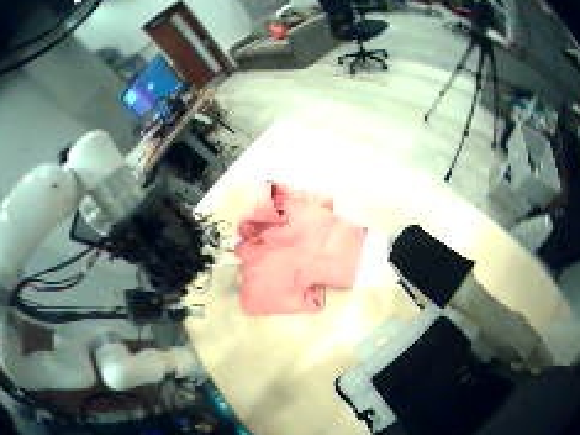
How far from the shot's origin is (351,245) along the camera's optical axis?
380mm

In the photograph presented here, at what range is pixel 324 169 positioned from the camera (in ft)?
1.672

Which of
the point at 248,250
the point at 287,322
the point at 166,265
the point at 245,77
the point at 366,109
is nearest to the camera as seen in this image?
the point at 166,265

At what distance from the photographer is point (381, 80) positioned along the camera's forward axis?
1609 millimetres

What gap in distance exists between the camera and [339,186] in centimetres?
46.9

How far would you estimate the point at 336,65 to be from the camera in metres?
2.036

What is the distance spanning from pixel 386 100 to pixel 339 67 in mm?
1022

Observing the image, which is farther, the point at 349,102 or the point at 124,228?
the point at 349,102

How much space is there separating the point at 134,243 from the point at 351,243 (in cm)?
38.5

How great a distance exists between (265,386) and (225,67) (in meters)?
4.884

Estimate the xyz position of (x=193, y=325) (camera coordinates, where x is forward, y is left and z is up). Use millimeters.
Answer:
(473, 292, -325)

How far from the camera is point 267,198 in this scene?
1.363 feet

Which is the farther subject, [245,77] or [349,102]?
[245,77]

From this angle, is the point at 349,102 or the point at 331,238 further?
the point at 349,102

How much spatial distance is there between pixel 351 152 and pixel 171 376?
0.785 metres

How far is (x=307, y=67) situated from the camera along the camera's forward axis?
2.290 m

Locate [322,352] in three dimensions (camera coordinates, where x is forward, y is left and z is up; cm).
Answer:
(32.9, -6.7, -27.9)

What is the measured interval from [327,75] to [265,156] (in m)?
2.187

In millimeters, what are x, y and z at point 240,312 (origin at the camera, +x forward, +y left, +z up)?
(434, 126, -243)

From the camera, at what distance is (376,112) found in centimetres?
145.5

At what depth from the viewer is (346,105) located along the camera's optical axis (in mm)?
1632

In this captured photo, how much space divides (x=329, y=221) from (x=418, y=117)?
1.574 metres

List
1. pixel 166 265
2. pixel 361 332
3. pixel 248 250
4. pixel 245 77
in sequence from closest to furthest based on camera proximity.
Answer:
pixel 166 265 → pixel 361 332 → pixel 248 250 → pixel 245 77
